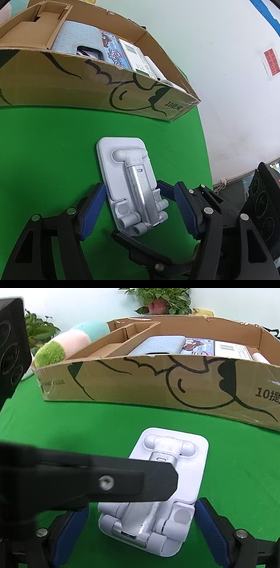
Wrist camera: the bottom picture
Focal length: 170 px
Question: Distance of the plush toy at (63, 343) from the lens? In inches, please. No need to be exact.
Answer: 9 inches

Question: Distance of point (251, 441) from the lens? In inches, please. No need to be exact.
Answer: 6 inches

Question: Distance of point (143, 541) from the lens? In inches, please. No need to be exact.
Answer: 3 inches

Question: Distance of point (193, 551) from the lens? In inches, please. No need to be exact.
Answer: 3 inches

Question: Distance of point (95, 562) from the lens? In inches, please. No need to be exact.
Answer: 4 inches

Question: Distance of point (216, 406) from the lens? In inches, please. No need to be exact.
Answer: 6 inches

